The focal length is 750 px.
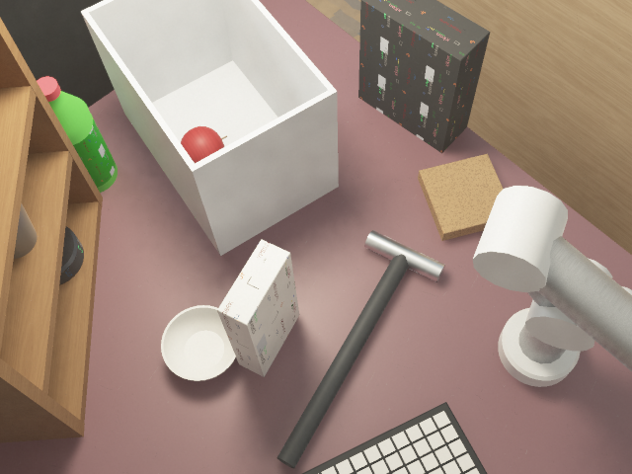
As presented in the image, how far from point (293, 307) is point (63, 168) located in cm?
34.2

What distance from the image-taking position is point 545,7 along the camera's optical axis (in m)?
1.287

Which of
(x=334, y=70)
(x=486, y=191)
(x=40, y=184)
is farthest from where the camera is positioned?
(x=334, y=70)

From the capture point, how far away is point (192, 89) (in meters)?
1.181

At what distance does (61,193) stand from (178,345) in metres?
0.244

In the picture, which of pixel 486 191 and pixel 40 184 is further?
pixel 486 191

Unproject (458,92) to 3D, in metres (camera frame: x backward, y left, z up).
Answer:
(-0.998, -0.191, 0.194)

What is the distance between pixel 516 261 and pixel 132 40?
0.639 metres

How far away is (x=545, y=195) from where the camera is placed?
0.734m

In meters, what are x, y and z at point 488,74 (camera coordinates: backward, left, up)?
(-1.529, -0.353, 0.333)

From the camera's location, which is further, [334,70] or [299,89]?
[334,70]

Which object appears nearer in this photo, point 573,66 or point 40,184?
point 40,184

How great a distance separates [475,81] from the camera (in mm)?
1027

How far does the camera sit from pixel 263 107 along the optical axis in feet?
3.807

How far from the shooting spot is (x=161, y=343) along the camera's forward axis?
3.133 feet

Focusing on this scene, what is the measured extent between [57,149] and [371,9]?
17.58 inches

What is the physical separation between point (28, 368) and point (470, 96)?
676 mm

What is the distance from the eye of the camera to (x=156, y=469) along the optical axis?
0.915 meters

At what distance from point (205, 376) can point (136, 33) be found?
48.6 cm

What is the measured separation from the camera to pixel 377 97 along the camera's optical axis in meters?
1.125

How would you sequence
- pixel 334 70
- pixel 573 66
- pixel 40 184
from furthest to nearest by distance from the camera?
pixel 573 66 > pixel 334 70 > pixel 40 184

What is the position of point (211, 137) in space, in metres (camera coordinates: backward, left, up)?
(-1.062, 0.148, 0.141)

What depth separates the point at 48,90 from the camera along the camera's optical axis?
93.1 cm
